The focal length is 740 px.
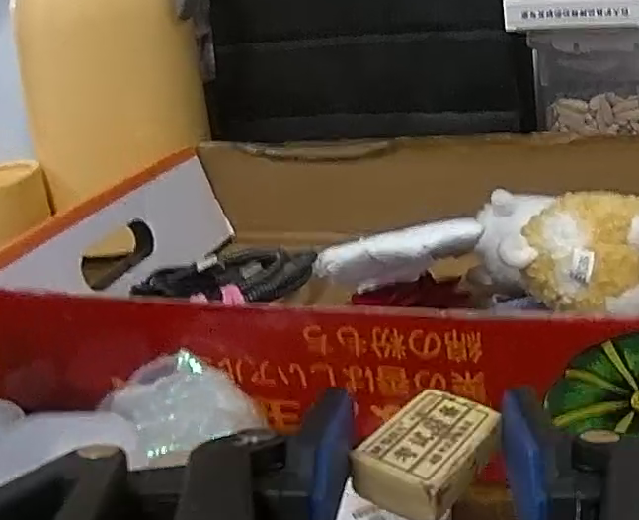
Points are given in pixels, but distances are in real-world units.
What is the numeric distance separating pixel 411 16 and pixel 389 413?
0.372 m

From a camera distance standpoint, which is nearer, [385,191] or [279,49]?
[385,191]

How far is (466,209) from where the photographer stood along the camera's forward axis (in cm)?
44.1

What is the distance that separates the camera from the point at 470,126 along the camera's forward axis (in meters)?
0.535

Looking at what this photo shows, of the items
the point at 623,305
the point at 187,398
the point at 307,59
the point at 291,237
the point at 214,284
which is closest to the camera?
the point at 187,398

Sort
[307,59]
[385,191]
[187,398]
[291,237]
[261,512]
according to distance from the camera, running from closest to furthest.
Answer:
1. [261,512]
2. [187,398]
3. [385,191]
4. [291,237]
5. [307,59]

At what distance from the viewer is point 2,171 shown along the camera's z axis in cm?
53.3

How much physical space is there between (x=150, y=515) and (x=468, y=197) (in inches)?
14.51

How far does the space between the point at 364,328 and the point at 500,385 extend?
0.151ft

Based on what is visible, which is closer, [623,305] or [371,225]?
[623,305]

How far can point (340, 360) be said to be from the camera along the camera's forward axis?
0.240m

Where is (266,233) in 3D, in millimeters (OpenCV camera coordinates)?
(-37, -18, 503)

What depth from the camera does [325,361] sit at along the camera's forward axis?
242 mm

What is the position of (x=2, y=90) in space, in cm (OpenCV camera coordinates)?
(-41.1, -20.9, 86.3)

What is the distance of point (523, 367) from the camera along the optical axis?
8.52 inches

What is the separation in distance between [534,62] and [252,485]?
18.89 inches

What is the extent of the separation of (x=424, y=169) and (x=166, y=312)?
23.0 cm

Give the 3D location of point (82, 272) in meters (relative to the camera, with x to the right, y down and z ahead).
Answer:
(-0.129, 0.007, 0.384)

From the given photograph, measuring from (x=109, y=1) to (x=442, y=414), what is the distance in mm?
427

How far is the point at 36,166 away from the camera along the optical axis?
0.505 metres

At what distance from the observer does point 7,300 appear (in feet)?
0.963

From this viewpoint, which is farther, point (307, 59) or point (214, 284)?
point (307, 59)

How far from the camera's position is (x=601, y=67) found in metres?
0.475
